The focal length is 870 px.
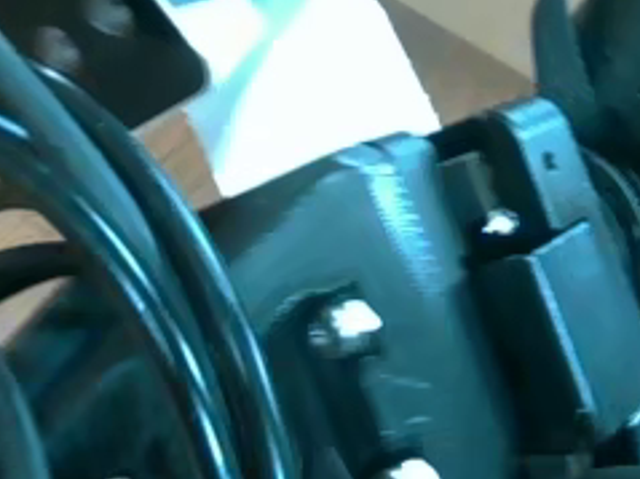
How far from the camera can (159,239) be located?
0.296 ft

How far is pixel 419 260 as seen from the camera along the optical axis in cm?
11.2

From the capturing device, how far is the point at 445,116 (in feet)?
2.272

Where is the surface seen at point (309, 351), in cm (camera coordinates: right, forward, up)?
(-0.1, 10.7, -1.3)

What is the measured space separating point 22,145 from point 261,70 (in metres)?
0.065

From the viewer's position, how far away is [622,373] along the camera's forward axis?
0.119m

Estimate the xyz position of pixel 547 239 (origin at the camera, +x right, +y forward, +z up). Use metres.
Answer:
(0.030, 0.117, 0.000)

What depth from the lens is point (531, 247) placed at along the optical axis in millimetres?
118

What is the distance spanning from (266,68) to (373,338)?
61mm

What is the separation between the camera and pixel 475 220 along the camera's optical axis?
119mm

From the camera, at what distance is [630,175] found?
0.534 feet

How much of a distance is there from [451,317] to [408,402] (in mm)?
13

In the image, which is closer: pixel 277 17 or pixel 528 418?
pixel 528 418

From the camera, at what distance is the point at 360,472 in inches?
4.24

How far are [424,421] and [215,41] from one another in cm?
6.6

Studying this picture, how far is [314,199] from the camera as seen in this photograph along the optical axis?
0.348ft

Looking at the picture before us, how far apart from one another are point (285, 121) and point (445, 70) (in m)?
0.619

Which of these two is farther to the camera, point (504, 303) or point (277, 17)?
point (277, 17)

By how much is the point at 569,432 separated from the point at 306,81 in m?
0.071

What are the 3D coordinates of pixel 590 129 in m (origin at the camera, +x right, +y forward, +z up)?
(0.051, 0.168, 0.021)
